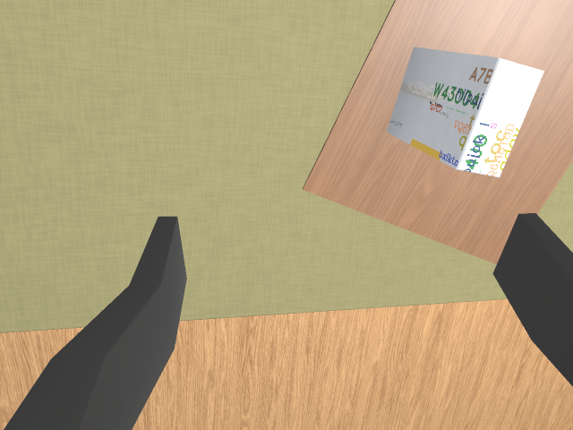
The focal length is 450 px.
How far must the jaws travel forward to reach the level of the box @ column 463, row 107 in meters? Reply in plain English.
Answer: 0.144 m.
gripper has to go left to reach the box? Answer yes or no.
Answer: No.
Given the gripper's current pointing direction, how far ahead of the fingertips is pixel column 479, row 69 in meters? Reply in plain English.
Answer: About 0.149 m along the axis.
